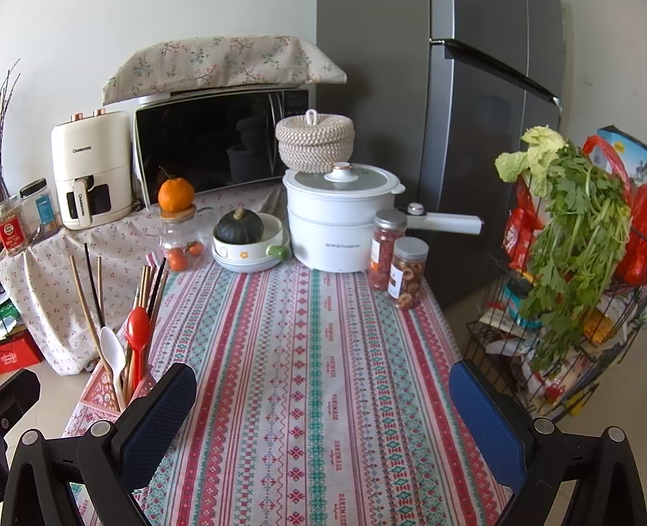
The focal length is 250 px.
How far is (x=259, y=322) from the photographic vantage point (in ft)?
1.645

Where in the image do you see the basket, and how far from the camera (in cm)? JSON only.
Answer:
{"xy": [103, 391], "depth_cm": 26.6}

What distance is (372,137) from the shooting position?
81.9 cm

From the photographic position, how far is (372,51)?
2.246ft

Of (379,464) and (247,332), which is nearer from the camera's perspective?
(379,464)

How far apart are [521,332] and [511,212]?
22.6 cm

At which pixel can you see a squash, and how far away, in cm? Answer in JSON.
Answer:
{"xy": [243, 239], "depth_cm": 58.7}

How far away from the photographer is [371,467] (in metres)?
0.289

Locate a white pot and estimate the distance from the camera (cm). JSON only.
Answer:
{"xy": [340, 221], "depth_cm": 53.9}

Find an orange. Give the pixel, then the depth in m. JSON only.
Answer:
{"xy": [176, 198], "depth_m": 0.559}

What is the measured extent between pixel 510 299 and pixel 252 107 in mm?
729

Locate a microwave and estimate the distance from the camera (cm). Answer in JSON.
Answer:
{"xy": [220, 142], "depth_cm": 66.6}

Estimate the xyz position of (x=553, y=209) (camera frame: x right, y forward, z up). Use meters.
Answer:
(0.245, 0.247, 0.067)

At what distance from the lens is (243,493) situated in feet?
0.844

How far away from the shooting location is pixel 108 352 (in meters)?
0.265

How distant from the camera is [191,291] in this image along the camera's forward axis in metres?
0.562

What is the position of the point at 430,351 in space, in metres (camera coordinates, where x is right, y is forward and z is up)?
(0.168, 0.443, -0.125)

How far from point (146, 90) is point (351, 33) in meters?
0.639

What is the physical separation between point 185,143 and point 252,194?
10.04 inches

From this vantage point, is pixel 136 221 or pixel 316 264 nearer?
pixel 316 264

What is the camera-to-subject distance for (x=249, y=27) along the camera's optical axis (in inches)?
29.97
